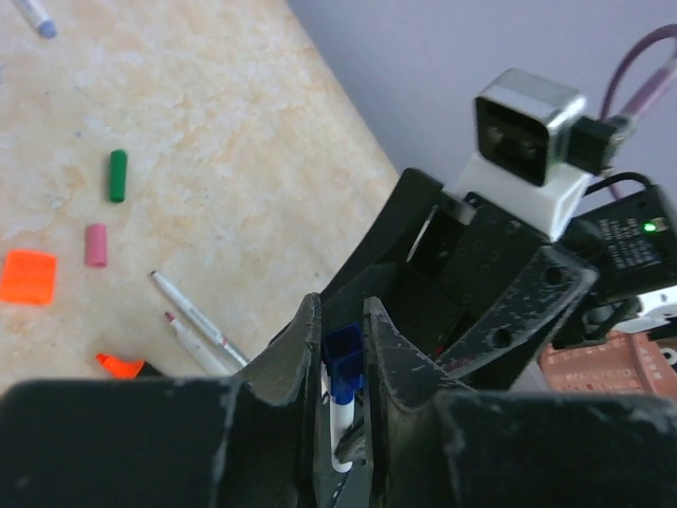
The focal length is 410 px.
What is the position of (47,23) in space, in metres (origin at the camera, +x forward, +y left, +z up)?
(0.321, 0.233, 0.181)

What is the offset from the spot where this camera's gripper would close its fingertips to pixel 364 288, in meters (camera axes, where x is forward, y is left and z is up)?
(0.057, -0.009, 0.002)

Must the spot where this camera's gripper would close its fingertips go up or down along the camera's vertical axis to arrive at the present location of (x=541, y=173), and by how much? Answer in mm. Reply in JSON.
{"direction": "up", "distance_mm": 55}

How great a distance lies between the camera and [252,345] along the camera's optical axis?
0.362m

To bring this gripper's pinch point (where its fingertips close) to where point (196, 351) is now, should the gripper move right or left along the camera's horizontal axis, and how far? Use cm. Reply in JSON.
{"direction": "left", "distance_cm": 11.5}

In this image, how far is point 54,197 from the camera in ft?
0.941

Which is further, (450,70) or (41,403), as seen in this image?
(450,70)

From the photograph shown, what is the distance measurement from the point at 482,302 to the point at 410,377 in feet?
0.426

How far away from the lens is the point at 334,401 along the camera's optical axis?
5.64 inches

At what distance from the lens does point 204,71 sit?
0.430m

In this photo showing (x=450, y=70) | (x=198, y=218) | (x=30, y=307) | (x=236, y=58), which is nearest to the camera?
(x=30, y=307)

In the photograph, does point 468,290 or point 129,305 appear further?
point 129,305

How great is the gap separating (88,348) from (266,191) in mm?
228

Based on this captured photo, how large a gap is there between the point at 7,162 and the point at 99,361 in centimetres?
14.7

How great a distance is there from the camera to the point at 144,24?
15.54 inches

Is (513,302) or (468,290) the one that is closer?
(513,302)

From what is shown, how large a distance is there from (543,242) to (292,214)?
1.018ft

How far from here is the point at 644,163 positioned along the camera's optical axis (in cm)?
55.4

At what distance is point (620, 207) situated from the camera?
0.226 metres

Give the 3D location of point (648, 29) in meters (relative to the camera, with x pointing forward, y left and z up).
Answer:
(0.486, -0.362, 0.268)

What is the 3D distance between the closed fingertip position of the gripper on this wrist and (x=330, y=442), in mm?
57

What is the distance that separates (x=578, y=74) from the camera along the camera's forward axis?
0.539 meters

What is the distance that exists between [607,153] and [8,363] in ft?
1.084

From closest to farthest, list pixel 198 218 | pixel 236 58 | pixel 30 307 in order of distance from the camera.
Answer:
pixel 30 307, pixel 198 218, pixel 236 58

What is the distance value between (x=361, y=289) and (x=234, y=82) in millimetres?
354

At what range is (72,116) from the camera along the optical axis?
315 mm

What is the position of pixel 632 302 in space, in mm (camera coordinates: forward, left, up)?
(294, -207, -34)
